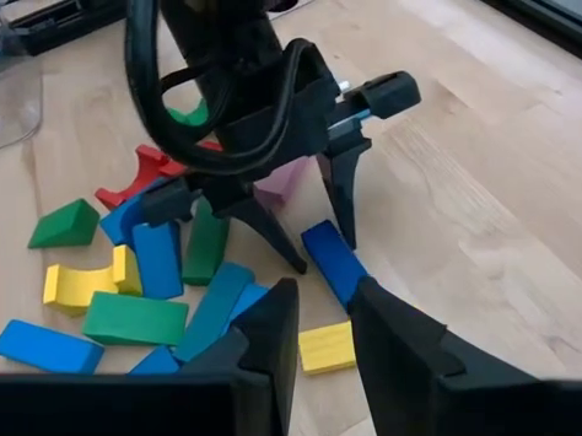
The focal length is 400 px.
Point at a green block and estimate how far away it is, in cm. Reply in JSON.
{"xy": [65, 227], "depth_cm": 31.4}
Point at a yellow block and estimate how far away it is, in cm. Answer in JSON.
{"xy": [325, 343], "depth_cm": 24.0}
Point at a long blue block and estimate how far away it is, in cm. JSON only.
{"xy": [339, 264], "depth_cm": 27.1}
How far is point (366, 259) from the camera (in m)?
0.280
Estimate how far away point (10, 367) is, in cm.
28.1
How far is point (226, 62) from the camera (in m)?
0.200
